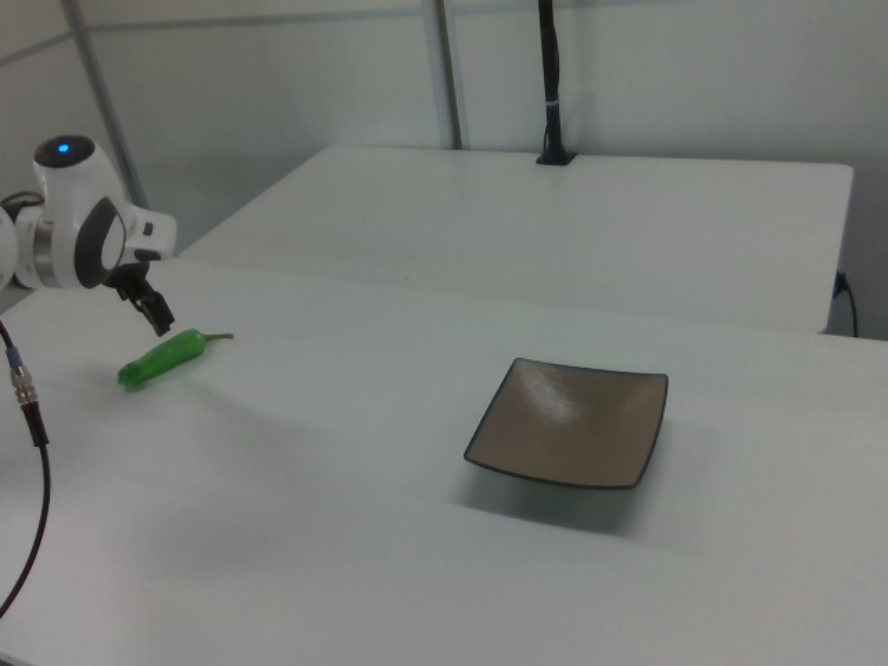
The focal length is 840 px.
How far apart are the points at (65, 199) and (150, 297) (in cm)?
23.1
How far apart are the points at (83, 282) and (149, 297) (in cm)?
18.9
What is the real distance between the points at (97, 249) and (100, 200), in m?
0.067
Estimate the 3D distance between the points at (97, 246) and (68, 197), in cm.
6.5
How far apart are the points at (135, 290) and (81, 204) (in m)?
0.220
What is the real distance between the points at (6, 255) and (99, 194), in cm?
26.2
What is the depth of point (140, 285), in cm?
118.8
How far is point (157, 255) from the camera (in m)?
1.122
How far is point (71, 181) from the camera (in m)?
0.984
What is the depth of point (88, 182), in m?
0.996
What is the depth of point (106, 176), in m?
1.024
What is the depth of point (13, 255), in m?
0.784
